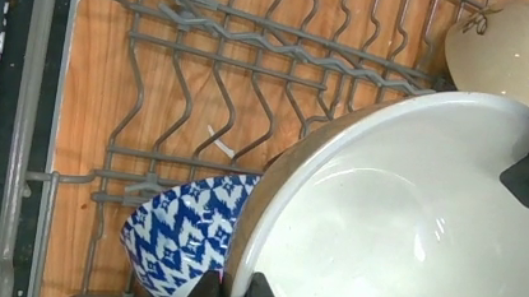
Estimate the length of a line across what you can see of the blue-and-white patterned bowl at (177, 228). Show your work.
True size ≈ 8.9 cm
Edges: (136, 274), (257, 175)
Apparent size = √((257 - 136)² + (274 - 175)²) = 156 px
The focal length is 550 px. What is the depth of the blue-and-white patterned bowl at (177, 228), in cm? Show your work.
Distance from the camera = focal length × true size / apparent size = 550 × 8.9 / 156 = 31.4 cm
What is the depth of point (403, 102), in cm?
13.1
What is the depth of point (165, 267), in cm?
29.9
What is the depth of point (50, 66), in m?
0.316
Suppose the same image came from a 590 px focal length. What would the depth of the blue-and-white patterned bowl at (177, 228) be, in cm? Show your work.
Distance from the camera = focal length × true size / apparent size = 590 × 8.9 / 156 = 33.7 cm
